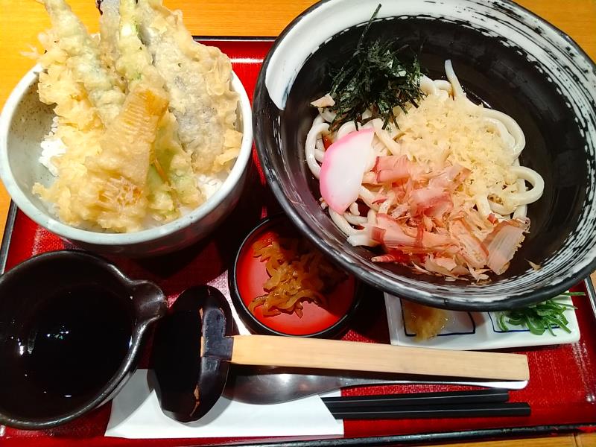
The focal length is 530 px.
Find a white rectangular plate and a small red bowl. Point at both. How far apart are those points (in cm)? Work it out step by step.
White rectangular plate: pixel (475, 331), depth ≈ 30.2 cm
Small red bowl: pixel (286, 322), depth ≈ 31.4 cm
Gap in the image plane ≈ 10.7 cm
Depth gap = 31.4 - 30.2 = 1.2 cm
Straight-line distance = sqrt(gap in the image plane^2 + depth gap^2) = sqrt(10.7^2 + 1.2^2) = 10.8 cm
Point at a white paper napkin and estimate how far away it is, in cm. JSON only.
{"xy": [220, 419], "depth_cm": 28.5}
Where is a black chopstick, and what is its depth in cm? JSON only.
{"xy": [433, 411], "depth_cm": 29.2}
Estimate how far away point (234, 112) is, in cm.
30.3
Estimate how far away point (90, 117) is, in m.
0.29
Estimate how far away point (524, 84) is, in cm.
31.4
